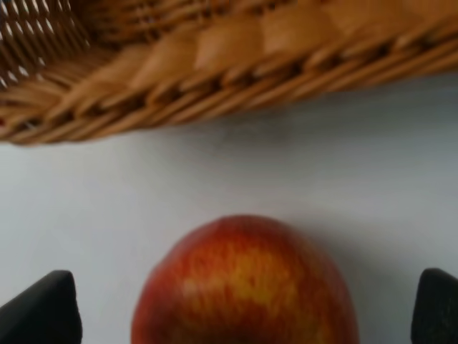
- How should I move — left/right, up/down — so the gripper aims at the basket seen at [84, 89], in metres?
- left 0.049 m, up 0.044 m
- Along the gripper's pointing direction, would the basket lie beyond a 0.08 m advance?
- no
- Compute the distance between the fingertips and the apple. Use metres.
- 0.009 m
